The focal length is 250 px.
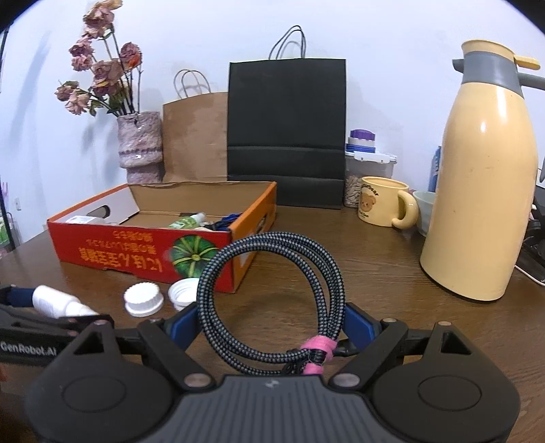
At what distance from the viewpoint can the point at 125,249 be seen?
10.05 inches

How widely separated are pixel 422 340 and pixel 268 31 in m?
0.697

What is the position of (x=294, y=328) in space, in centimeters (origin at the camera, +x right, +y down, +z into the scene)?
(1.8, 7.2, 21.3)

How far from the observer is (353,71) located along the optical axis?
481mm

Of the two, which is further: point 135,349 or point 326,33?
point 326,33

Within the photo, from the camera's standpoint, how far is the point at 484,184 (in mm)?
187

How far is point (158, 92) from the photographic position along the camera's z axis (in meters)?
0.584

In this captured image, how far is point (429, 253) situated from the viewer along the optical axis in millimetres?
280

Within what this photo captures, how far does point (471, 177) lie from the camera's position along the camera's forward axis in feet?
0.649

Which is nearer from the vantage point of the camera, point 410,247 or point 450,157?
point 450,157

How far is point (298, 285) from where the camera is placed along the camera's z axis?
0.271 m

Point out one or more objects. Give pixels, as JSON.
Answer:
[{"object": "coiled braided cable", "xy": [273, 293]}]

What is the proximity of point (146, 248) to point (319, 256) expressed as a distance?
193mm

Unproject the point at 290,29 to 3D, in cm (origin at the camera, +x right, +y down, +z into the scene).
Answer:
(4.1, -53.6, 45.6)

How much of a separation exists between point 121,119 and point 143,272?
49.6cm

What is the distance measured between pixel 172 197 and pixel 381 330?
466 millimetres

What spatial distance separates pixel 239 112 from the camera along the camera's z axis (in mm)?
481

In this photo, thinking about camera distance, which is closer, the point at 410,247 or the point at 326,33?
the point at 410,247
